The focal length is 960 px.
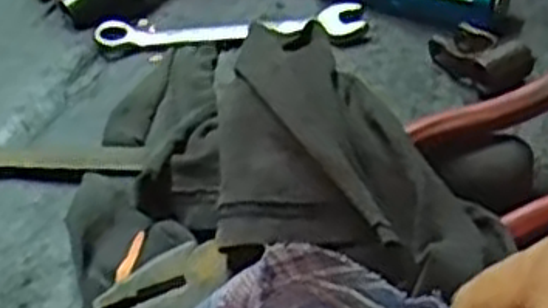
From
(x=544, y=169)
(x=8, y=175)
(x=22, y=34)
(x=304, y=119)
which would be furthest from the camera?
(x=22, y=34)

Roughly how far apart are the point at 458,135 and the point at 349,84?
1.86 inches

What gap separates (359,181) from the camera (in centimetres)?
33.8

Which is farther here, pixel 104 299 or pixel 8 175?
pixel 8 175

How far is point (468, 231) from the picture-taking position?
33.9 centimetres

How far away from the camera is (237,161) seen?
352mm

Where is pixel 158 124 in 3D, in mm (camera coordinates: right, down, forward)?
(-54, -14, 453)

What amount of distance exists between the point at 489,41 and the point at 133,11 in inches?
8.04

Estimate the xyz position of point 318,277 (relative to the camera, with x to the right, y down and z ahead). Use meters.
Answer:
(0.014, 0.038, 0.295)

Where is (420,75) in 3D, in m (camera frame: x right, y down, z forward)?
(0.070, -0.038, 0.457)

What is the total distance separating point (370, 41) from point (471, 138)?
13.0 centimetres

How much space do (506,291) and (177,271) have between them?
14.7 centimetres

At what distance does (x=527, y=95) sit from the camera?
0.371 m

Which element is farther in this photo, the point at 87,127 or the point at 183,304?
the point at 87,127

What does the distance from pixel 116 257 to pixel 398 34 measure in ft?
0.628

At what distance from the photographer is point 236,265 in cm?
35.4

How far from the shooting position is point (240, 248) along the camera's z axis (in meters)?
0.350

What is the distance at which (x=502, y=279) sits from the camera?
0.247m

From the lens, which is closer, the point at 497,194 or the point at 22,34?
the point at 497,194

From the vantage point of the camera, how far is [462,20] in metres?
0.466

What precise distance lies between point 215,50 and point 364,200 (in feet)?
0.619

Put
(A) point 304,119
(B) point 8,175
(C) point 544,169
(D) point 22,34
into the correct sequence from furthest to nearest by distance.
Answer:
1. (D) point 22,34
2. (B) point 8,175
3. (C) point 544,169
4. (A) point 304,119

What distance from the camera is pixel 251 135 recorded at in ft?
1.172
